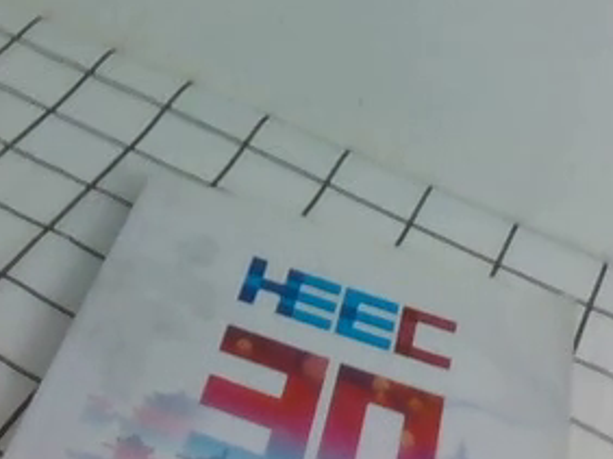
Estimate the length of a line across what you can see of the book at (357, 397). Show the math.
Actual size ≈ 23.4 cm
Edges: (35, 397), (568, 397)
Size in pixels = 568 - 35 = 533 px
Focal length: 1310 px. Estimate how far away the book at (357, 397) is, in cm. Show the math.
Distance from the camera = focal length * actual size / size in pixels = 1310 * 23.4 / 533 = 57.5 cm
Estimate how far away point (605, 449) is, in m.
0.59
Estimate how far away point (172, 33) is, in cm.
73.5
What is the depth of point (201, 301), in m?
0.59
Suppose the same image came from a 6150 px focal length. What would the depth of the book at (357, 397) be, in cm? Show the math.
Distance from the camera = focal length * actual size / size in pixels = 6150 * 23.4 / 533 = 270.0 cm
